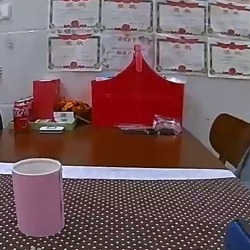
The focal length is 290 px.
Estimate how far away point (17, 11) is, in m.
1.222
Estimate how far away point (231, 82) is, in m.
1.259
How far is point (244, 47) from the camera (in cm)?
122.6
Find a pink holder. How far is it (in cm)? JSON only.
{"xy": [38, 197], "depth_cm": 37.7}
